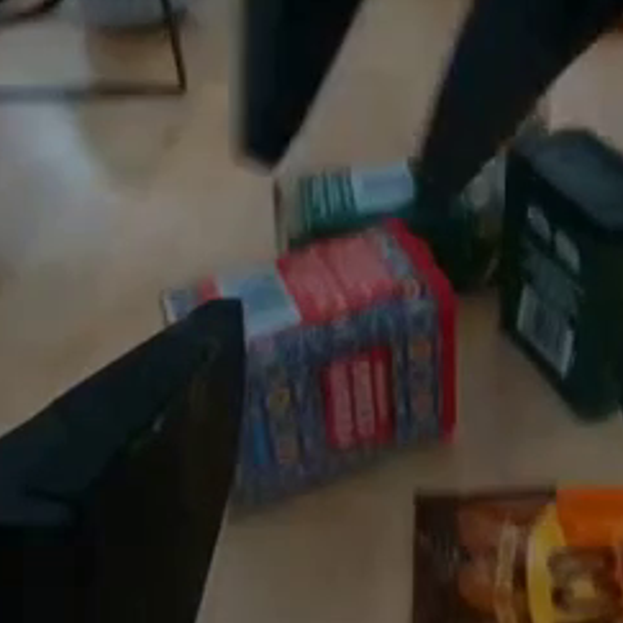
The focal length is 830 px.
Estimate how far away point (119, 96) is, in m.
0.51
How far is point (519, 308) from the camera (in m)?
0.30
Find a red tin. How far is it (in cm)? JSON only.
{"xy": [349, 355], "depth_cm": 23.8}
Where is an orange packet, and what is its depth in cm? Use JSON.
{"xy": [549, 567], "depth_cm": 23.1}
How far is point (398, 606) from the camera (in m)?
0.23
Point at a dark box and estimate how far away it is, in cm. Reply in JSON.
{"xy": [583, 262], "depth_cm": 25.1}
